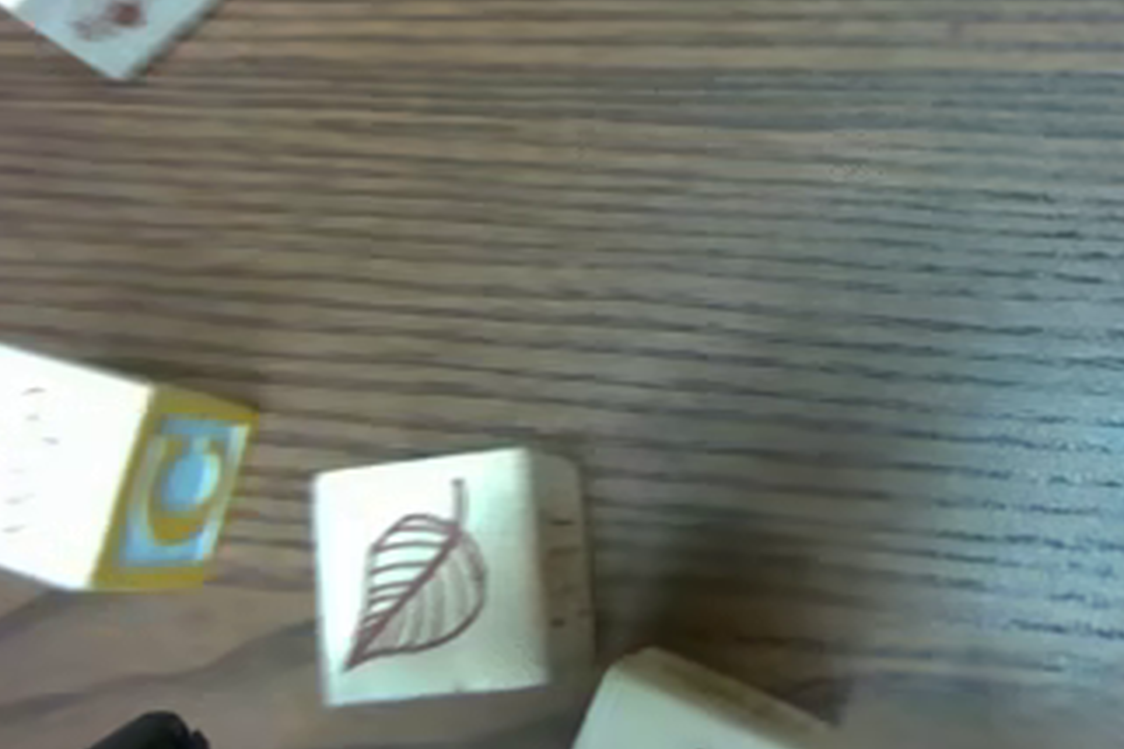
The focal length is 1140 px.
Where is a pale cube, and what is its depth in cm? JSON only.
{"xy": [453, 540], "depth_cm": 14.5}
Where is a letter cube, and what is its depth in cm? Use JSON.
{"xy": [82, 460], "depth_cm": 15.5}
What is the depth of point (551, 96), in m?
0.187
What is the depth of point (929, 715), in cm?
16.2
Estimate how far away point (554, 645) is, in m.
0.148
